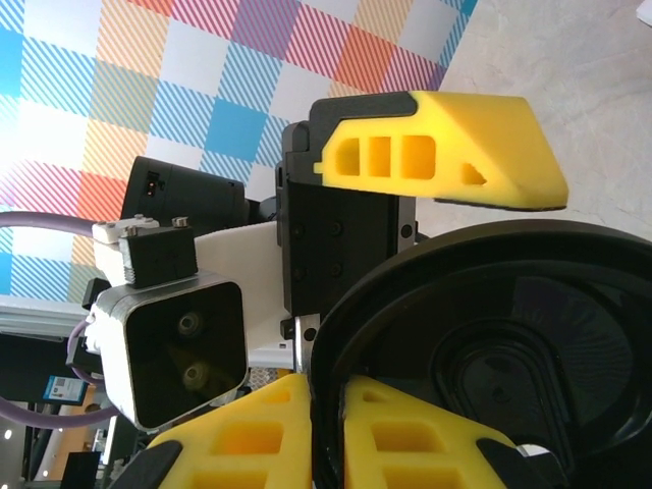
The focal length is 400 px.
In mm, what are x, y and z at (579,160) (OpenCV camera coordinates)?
(267, -89, 411)

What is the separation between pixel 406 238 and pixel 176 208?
4.50 inches

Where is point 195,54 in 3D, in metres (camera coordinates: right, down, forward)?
(-0.189, -0.287, 0.597)

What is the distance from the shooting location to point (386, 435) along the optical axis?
0.069 meters

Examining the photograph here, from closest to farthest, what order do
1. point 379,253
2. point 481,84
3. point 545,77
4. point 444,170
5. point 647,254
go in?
point 647,254 < point 444,170 < point 379,253 < point 545,77 < point 481,84

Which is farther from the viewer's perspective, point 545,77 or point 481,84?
point 481,84

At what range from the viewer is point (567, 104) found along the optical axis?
435 millimetres

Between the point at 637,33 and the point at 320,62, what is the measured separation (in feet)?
1.371

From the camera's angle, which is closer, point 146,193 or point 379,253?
point 379,253

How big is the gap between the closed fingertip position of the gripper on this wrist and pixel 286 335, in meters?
0.081

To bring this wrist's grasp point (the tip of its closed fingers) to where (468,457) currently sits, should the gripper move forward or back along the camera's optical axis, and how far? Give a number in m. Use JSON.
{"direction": "back", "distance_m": 0.035}

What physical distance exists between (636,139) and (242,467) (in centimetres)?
44.9

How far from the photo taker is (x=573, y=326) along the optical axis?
3.37 inches

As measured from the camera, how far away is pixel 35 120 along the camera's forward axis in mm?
579

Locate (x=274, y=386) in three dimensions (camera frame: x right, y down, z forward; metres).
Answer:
(-0.010, 0.029, 0.083)

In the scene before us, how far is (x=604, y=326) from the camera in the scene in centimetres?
8.5

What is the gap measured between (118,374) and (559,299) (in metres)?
0.121

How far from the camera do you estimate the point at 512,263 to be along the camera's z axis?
0.069m

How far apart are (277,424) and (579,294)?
6.6 centimetres

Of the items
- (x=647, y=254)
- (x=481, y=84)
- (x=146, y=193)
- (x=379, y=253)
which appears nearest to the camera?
(x=647, y=254)

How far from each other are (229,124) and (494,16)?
43.0cm

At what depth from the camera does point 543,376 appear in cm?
8.9

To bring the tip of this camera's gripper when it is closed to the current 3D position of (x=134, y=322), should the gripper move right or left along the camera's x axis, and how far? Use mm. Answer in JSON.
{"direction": "left", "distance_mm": 55}

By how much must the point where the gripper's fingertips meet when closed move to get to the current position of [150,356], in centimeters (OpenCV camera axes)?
(-5.2, -0.2, 2.6)

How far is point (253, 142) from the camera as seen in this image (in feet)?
2.228

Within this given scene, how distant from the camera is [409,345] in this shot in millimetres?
93
